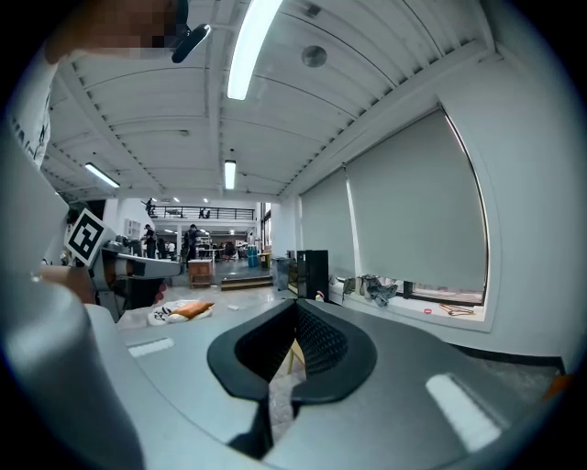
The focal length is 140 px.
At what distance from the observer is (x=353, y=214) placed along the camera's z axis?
87.72 inches

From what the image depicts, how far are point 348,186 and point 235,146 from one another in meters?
2.173

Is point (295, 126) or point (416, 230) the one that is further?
point (295, 126)

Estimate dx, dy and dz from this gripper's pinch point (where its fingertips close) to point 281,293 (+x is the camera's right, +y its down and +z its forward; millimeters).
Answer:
(-330, 1467, 3099)

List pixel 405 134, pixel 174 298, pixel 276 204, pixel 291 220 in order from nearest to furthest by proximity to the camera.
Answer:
pixel 405 134, pixel 174 298, pixel 291 220, pixel 276 204

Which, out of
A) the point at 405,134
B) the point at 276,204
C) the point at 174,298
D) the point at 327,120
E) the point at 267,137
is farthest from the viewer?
the point at 276,204

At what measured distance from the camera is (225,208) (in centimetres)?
646.2

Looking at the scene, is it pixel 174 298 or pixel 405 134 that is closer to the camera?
pixel 405 134

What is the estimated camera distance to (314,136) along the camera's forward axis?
206.9 centimetres

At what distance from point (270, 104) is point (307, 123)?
64.4 centimetres

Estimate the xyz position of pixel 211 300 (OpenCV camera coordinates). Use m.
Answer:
(-1.807, 1.497, 2.529)

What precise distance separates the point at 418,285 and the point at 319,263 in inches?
57.59

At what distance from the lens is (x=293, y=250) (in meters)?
3.983

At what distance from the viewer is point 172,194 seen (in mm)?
3382

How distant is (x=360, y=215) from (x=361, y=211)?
6.1 cm

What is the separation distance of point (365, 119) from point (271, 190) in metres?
3.377

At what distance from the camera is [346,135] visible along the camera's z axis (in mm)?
1879

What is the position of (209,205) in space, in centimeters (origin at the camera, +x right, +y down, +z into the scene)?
(-426.5, -132.5, 617.5)

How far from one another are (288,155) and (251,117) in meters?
1.141

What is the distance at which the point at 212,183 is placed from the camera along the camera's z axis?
3.429 metres

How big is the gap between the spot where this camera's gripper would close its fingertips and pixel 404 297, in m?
2.072

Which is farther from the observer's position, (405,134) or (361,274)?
(361,274)

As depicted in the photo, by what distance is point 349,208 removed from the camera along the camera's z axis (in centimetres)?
230.2

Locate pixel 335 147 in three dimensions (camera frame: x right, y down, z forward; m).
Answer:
(0.711, -1.485, 2.149)

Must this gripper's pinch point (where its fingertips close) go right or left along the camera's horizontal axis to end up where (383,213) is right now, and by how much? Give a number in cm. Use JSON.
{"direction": "right", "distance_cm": 124.1}

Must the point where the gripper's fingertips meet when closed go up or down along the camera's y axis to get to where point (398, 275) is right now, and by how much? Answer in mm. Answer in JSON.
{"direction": "down", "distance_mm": 522}

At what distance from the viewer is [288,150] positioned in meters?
2.428
